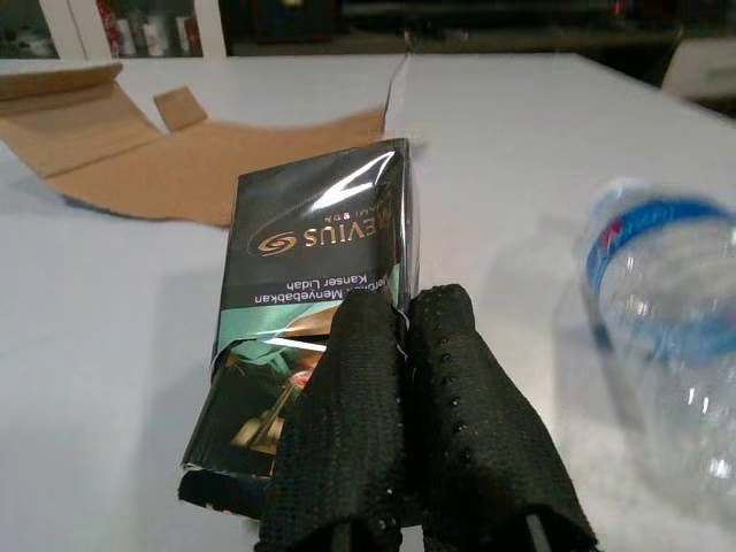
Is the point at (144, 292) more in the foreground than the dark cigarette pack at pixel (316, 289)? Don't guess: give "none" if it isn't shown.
no

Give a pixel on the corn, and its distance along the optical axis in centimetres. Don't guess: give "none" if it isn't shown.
none

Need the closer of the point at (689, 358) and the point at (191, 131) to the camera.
the point at (689, 358)

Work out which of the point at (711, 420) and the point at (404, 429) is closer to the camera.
the point at (404, 429)

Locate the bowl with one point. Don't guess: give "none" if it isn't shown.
none

